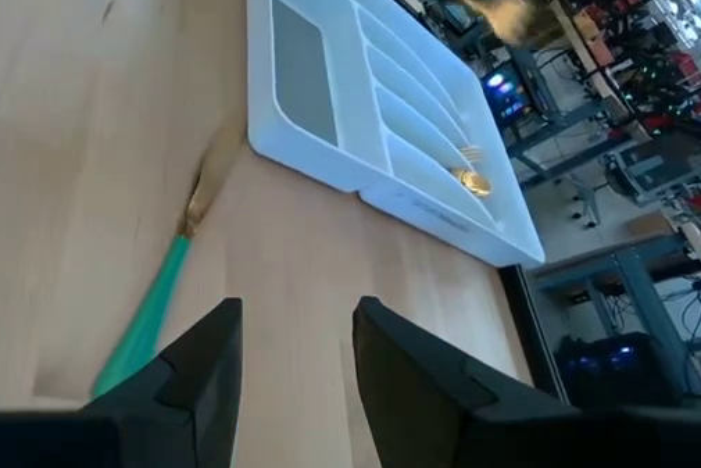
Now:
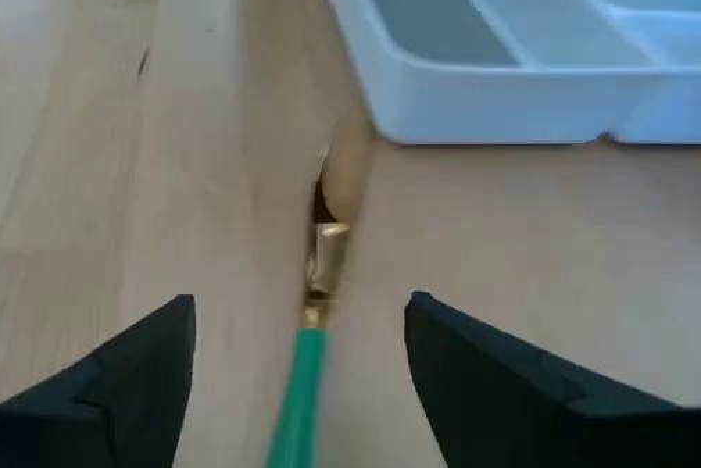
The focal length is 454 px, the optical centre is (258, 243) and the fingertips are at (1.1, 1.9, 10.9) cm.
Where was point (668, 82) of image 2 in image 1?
[389, 181]
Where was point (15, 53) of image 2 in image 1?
out of view
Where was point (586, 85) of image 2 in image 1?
[357, 167]
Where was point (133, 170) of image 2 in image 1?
[92, 96]
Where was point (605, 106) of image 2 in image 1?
[362, 180]
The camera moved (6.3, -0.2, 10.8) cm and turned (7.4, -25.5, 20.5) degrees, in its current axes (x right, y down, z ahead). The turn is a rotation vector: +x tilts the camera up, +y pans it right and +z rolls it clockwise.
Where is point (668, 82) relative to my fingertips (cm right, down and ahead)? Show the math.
Match in image 1: (389, 181)
Lens distortion: small
With the camera's turn undone = (389, 181) rotated by (-7.4, 25.5, -20.5) degrees = (619, 137)
Disparity in y = 137 - 82 = 55 px
Pixels from centre = 137 - 243 = -106 px
Depth = (focal length × move down - pixels from centre × move ahead) / disparity = (454 × (-0.2) - (-106) × 10.8) / 55 = (-90.8 - (-1144.8)) / 55 = 1054 / 55 = 19.2 cm
Right of the camera ≈ 17.5 cm
Down from the camera ≈ -6.8 cm
From the fingertips = (right, down, depth) - fingertips = (17.5, -6.8, 19.2) - (1.1, 1.9, 10.9) = (16.4, -8.7, 8.3) cm
Is that point where the fingertips would close? no
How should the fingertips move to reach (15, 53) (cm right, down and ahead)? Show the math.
Match in image 1: out of view, so can't triangulate
Depth by eye ≈ 24.9 cm
Right of the camera ≈ -13.5 cm
Down from the camera ≈ -10.5 cm
From the fingertips = (right, down, depth) - fingertips = (-13.5, -10.5, 24.9) - (1.1, 1.9, 10.9) = (-14.6, -12.4, 14.0) cm
Is that point where the fingertips would close? no
